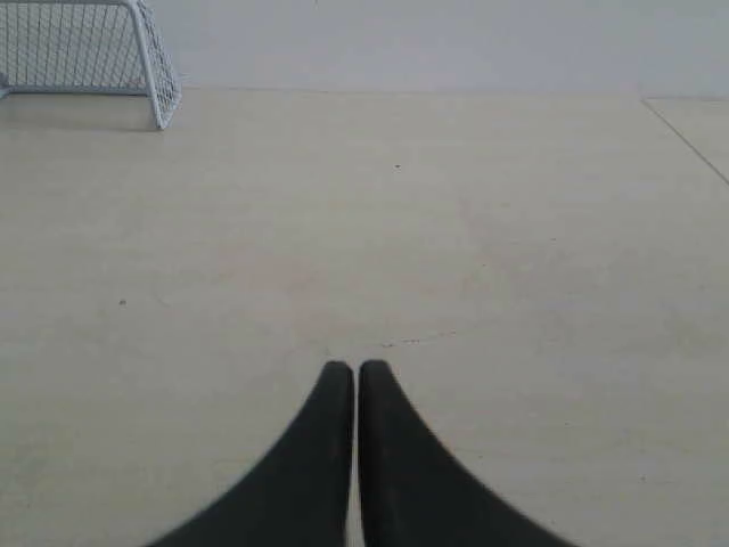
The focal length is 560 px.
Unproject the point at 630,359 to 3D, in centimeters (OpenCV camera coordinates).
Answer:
(16.2, 6.7, 34.3)

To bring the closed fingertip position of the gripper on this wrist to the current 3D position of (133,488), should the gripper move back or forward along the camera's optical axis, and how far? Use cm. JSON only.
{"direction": "forward", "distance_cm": 15.1}

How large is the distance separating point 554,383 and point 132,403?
0.777 feet

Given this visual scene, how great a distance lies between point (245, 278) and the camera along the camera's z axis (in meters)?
0.391

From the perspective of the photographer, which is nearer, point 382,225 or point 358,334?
point 358,334

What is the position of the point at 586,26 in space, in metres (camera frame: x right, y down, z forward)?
(0.240, -0.239, 0.608)

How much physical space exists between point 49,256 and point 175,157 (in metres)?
0.157

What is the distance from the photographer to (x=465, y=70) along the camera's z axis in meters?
0.638

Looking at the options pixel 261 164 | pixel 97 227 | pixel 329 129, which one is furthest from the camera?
pixel 329 129

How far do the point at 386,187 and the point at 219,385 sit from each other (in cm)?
24.1

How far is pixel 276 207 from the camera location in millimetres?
462

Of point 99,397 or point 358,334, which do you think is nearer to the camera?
point 99,397

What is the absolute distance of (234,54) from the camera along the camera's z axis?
62.3 cm

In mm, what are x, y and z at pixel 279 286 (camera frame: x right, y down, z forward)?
(-57, 25, 386)

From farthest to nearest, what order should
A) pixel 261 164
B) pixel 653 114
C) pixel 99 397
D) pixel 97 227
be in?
pixel 653 114
pixel 261 164
pixel 97 227
pixel 99 397

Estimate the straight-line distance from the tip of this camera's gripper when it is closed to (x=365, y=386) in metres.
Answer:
0.018

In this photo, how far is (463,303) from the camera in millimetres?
378

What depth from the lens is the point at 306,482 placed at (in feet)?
0.236

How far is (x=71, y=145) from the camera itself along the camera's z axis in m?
0.535

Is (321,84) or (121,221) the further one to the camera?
(321,84)

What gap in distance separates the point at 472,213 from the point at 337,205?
11.1 cm

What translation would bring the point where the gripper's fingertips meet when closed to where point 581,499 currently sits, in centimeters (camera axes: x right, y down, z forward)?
(10.6, 8.8, 15.2)

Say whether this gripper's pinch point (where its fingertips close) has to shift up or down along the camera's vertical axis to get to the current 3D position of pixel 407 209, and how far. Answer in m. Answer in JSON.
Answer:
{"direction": "up", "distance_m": 0.066}

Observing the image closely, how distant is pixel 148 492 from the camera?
0.269m

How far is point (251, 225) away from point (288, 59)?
0.873 ft

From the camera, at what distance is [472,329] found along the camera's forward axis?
358 mm

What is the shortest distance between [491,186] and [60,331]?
351 mm
